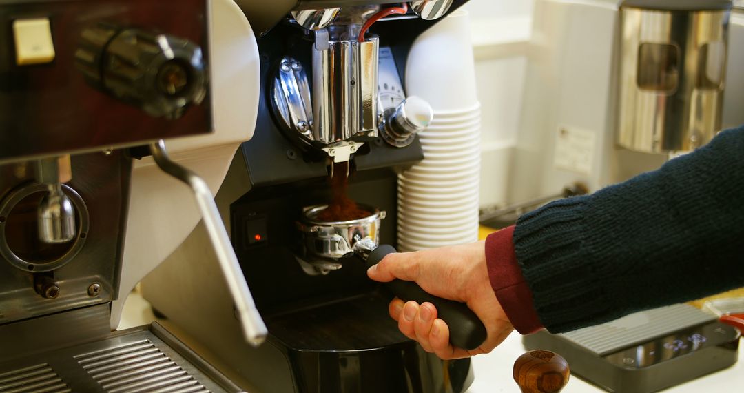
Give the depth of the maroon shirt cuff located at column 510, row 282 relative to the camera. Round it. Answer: 104 centimeters
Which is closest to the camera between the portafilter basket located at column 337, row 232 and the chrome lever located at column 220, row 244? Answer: the chrome lever
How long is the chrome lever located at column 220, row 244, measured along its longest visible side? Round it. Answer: 15 centimeters
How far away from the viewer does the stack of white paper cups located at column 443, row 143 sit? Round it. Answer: 120 centimeters
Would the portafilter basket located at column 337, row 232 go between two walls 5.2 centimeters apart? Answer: no
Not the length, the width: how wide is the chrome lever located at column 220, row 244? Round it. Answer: 1 centimeter
